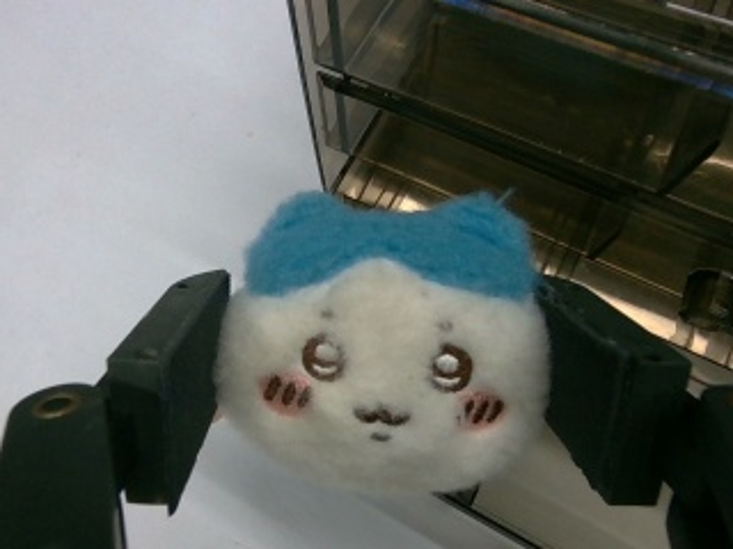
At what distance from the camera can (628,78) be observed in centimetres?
8.4

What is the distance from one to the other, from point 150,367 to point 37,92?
0.675ft

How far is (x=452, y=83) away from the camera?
4.07 inches

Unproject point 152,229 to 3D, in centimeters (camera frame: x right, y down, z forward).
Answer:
(-8.0, -1.7, 18.0)

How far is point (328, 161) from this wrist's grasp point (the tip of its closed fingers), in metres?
0.06

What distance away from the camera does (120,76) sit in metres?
0.21

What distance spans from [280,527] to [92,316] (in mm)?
96

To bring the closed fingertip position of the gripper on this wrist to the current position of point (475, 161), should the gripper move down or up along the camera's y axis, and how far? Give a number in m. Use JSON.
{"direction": "up", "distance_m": 0.034}

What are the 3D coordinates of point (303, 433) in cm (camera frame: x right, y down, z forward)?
(-0.9, 2.3, 7.0)

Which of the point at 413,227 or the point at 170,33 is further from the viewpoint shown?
the point at 170,33

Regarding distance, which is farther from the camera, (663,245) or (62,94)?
(62,94)

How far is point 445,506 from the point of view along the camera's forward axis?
0.15 m

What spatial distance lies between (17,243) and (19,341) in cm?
4.0

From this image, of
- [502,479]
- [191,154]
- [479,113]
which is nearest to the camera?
[479,113]

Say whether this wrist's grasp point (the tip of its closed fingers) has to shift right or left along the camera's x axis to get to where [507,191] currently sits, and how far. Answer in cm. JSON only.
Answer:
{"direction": "right", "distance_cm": 3.5}

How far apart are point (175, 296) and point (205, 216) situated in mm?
111

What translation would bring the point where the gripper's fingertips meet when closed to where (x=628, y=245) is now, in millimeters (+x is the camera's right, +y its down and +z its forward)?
(62, -13, 11)

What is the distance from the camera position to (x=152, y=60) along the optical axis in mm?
209

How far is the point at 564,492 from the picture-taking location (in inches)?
5.75

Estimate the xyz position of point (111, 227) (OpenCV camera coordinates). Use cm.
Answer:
(-9.6, -1.8, 18.1)

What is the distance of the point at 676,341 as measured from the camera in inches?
6.12

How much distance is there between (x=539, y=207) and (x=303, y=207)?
74mm

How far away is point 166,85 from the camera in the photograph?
0.20 metres

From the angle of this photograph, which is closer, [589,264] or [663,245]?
[663,245]

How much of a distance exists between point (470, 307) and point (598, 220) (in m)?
0.07

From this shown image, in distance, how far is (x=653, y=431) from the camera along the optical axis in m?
0.07

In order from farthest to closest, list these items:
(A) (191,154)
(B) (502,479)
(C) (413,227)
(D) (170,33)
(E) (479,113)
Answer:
(D) (170,33)
(A) (191,154)
(B) (502,479)
(E) (479,113)
(C) (413,227)
